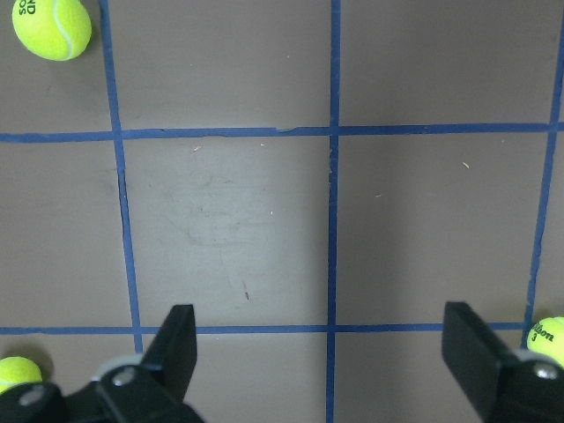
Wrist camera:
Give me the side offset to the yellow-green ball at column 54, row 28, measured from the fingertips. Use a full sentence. The off-center distance of the yellow-green ball at column 54, row 28 from the gripper centerline is 23.4 cm left.
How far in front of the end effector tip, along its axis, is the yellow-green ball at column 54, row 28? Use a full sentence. The forward offset of the yellow-green ball at column 54, row 28 from the gripper's fingertips along the approach axis is 25.1 cm.
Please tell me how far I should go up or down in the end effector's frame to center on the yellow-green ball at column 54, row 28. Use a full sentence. The up/down move of the end effector in its own frame that lines it up with the yellow-green ball at column 54, row 28 is 15.7 cm up.
